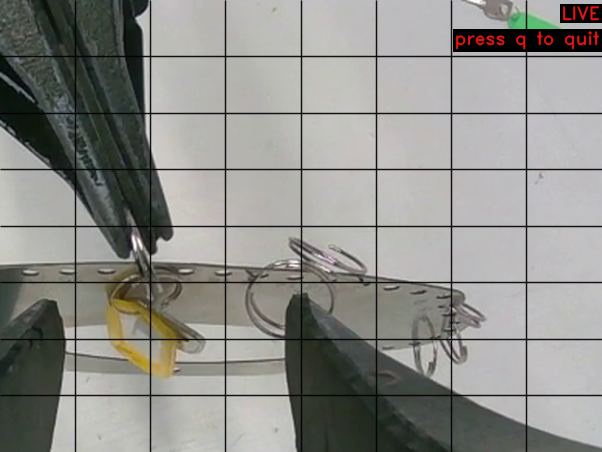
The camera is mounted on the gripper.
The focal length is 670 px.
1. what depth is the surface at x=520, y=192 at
50.2 cm
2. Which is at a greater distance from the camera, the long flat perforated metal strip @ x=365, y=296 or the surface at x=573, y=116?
the surface at x=573, y=116
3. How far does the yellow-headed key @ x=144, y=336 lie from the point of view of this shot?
16.6 cm
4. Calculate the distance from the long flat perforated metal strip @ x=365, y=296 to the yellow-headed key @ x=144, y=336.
6.1 cm
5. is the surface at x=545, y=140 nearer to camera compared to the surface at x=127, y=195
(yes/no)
no
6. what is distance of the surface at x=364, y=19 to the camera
55.3 cm
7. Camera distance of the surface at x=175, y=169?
46.3 cm
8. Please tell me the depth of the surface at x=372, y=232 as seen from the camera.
46.8 cm
